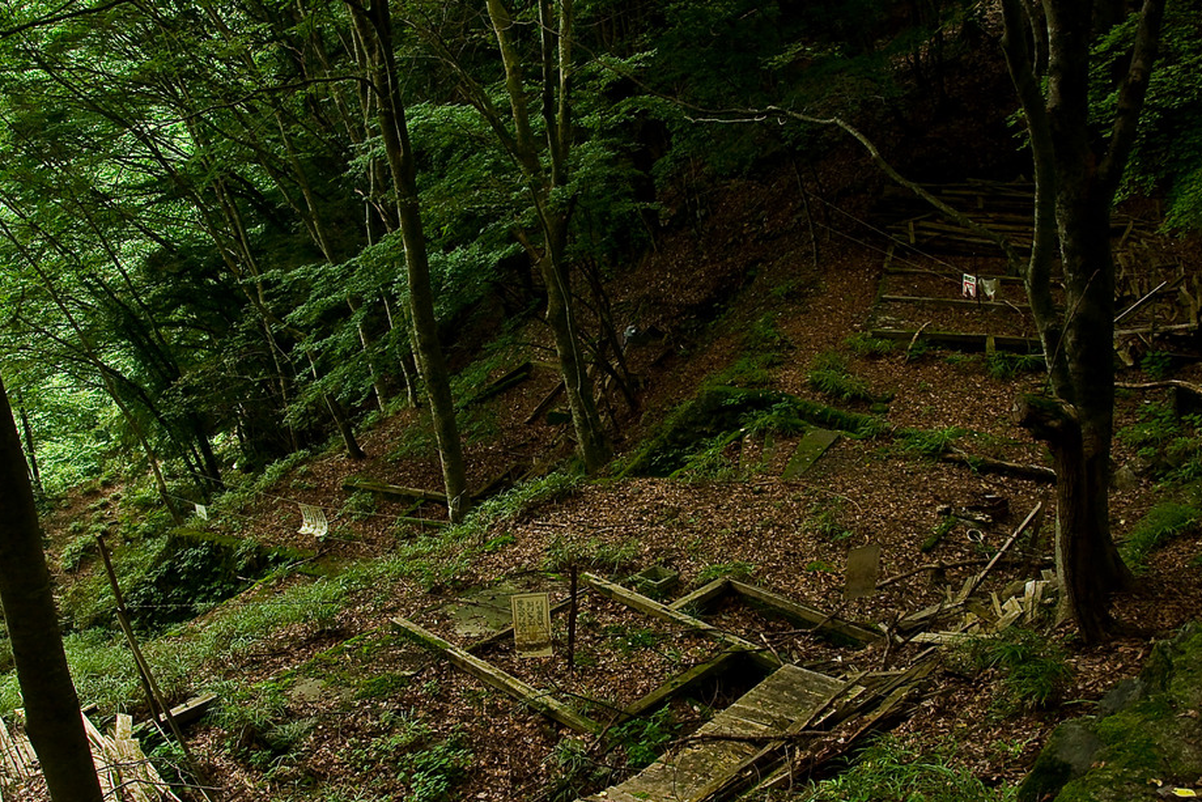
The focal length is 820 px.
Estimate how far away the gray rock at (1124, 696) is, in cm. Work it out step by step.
Edges: (1099, 710), (1143, 682)
Actual size ≈ 25.9 cm
Size in the image = √((1143 - 1099)² + (710 - 682)²) = 52 px
Depth = focal length · actual size / size in the image = 820 · 25.9 / 52 = 408.4 cm
